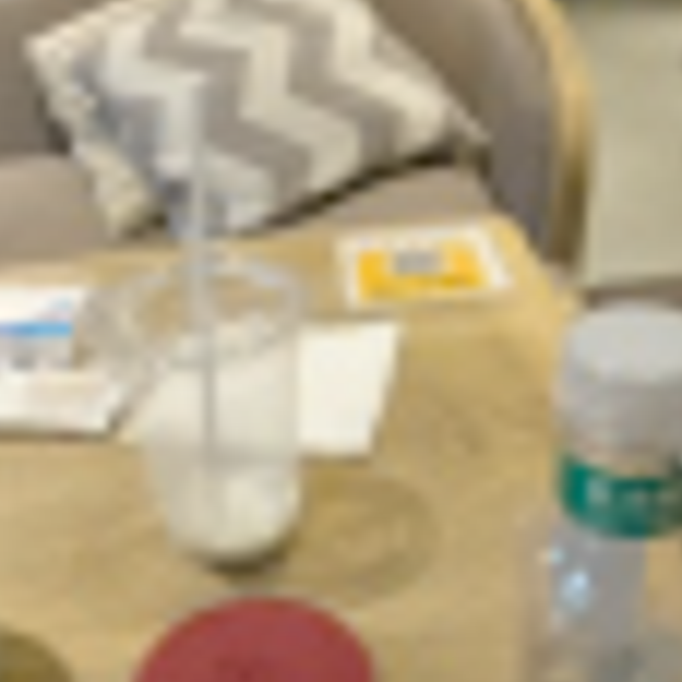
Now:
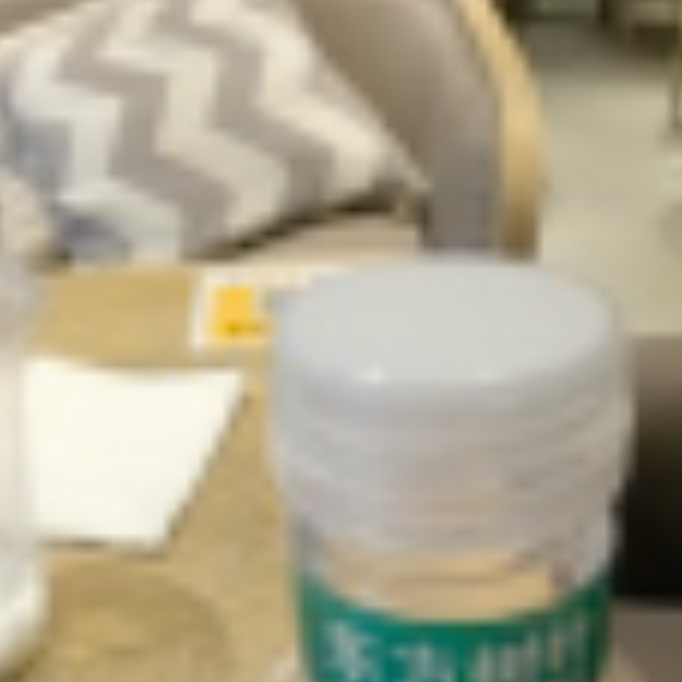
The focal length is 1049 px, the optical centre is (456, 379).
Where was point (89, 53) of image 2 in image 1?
[171, 31]
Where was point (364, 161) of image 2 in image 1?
[430, 119]
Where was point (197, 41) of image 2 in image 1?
[269, 17]
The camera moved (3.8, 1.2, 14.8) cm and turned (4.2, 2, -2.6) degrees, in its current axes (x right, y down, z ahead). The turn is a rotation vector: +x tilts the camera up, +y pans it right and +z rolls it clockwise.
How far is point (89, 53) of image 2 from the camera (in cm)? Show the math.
Same point in image 1: (171, 31)
Lens distortion: too large to triangulate
Estimated depth ≈ 116.7 cm
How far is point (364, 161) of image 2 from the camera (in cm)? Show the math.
Same point in image 1: (430, 119)
Lens distortion: small
Corrected for the turn = (430, 119) rotated by (-4.2, -2, 2.6) degrees = (404, 197)
Disparity in x = 404 - 364 = 40 px
Pixels from centre = 404 - 456 = -52 px
Depth = (focal length × move right - pixels from centre × move ahead) / disparity = (1049 × 3.8 - (-52) × 14.8) / 40 = (3986.2 - (-769.6)) / 40 = 4755.8 / 40 = 118.9 cm
